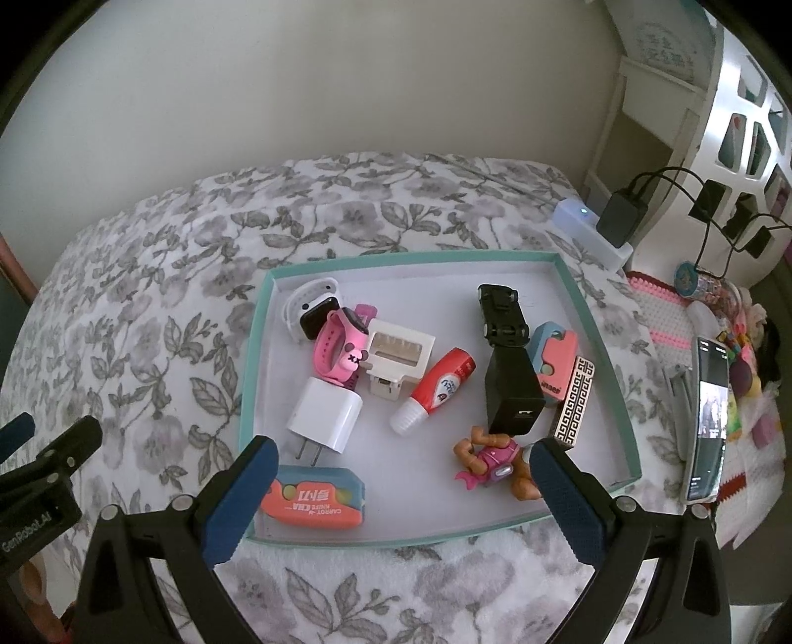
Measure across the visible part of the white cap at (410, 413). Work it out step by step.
Real size ≈ 2.6 cm
Opposite edges: (394, 430), (420, 404)
Size in pixels = √((420 − 394)² + (430 − 404)²) = 37 px
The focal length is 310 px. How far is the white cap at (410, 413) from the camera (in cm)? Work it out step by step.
Depth = focal length × real size / size in pixels = 310 × 2.6 / 37 = 21.8 cm
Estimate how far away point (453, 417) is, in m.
0.220
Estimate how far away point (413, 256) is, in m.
0.270
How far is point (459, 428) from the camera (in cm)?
21.6
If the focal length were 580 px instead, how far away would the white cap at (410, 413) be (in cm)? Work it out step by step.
Depth = focal length × real size / size in pixels = 580 × 2.6 / 37 = 40.8 cm
